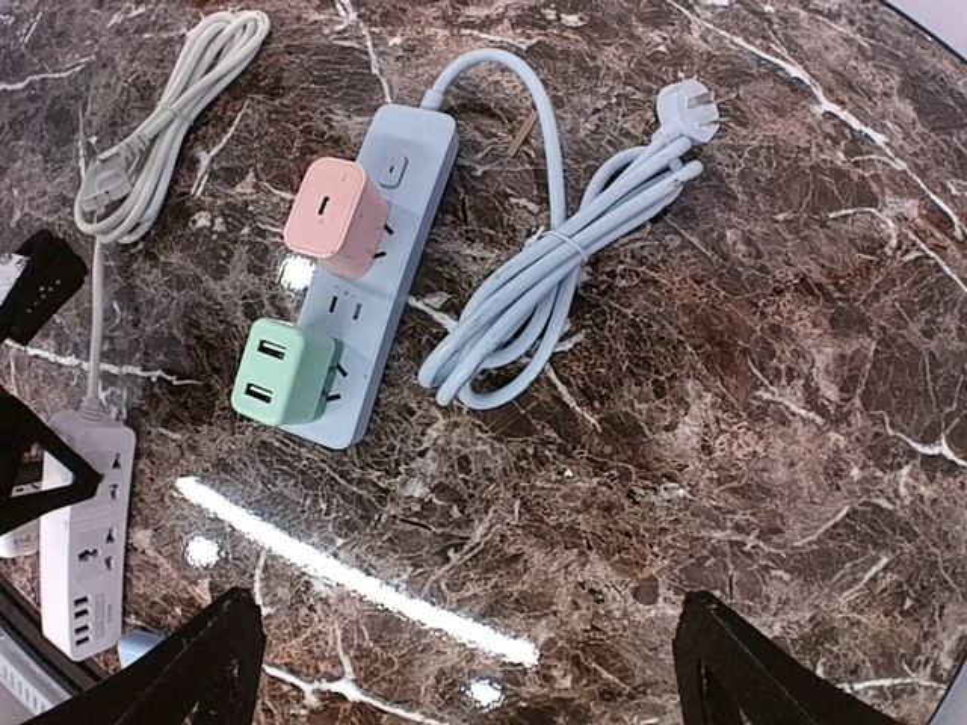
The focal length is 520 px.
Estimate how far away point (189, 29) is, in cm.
29.0
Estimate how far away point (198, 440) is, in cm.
27.0
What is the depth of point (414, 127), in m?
0.24
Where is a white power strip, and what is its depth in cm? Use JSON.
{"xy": [82, 535], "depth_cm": 23.2}
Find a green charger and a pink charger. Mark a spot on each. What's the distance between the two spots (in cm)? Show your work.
Green charger: pixel (287, 369), depth ≈ 19.1 cm
Pink charger: pixel (340, 212), depth ≈ 19.6 cm
Offset across the image ≈ 6.5 cm
Depth offset = 19.6 - 19.1 = 0.5 cm
Straight-line distance = √(offset across the image² + depth offset²) = √(6.5² + 0.5²) = 6.5 cm
